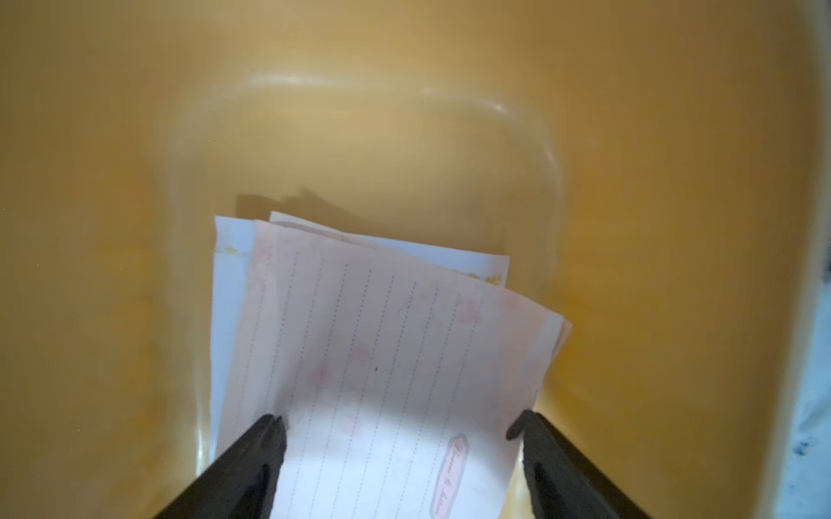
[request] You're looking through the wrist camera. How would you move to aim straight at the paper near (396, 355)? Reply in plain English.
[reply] Relative to where the gripper currently aims, the paper near (396, 355) lies 0.3 cm to the left and 1.4 cm up.
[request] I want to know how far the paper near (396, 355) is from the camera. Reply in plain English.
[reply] The paper near (396, 355) lies at roughly 10.4 cm from the camera.
